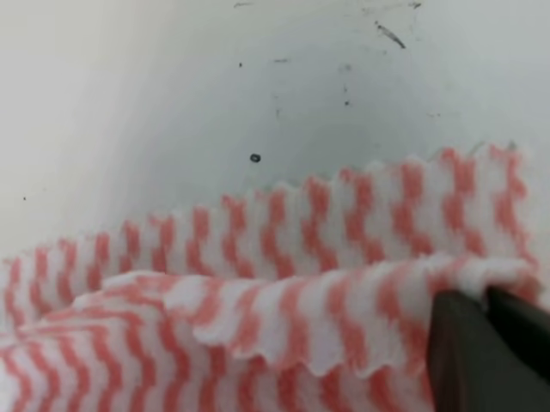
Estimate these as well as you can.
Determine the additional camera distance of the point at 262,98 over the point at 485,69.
0.025 m

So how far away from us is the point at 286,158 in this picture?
0.166 m

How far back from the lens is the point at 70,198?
0.202 m

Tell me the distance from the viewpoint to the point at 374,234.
0.146 m

